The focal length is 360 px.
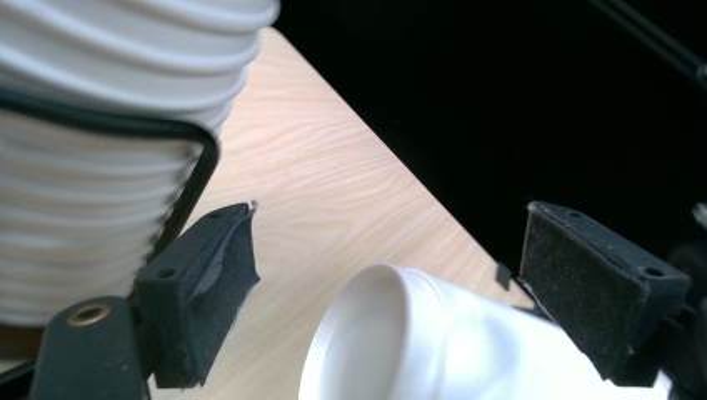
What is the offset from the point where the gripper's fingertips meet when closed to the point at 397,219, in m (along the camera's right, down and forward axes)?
(0.039, 0.013, 0.289)

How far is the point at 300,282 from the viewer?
263 millimetres

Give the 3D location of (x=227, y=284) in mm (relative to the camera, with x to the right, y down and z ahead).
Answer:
(-28, 18, 79)

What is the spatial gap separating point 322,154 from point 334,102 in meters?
0.147

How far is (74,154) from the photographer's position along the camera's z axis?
0.098m

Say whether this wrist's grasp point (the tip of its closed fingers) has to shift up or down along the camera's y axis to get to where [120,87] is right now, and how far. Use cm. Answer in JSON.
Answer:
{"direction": "up", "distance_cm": 3.6}

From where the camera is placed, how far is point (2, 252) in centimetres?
11.8

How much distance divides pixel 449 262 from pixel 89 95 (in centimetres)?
37.0

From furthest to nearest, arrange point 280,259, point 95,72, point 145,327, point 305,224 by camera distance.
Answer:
point 305,224 > point 280,259 > point 95,72 > point 145,327

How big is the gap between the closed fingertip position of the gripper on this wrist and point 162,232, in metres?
0.095

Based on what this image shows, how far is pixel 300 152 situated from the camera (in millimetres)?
380

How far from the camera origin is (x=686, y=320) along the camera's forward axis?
0.066m

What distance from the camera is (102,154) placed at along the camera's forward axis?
10.2cm

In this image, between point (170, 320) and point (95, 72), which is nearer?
point (170, 320)

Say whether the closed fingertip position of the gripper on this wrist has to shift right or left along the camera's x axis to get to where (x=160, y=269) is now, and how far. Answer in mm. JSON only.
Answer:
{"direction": "left", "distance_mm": 44}

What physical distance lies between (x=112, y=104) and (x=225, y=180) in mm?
201

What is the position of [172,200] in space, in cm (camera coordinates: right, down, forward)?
(-6.8, 0.0, 13.6)

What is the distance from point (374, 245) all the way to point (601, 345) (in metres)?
0.273

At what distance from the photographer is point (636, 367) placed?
0.070m

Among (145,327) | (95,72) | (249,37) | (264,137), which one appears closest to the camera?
(145,327)

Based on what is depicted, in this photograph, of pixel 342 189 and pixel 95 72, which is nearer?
pixel 95 72

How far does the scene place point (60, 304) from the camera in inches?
5.73

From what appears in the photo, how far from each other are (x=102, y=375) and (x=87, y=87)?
0.232ft

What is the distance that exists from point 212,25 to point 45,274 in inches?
4.37

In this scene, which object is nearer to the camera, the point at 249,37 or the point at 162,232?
the point at 249,37

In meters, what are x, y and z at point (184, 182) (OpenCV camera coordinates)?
(-0.061, -0.006, 0.131)

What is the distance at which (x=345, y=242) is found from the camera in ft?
1.059
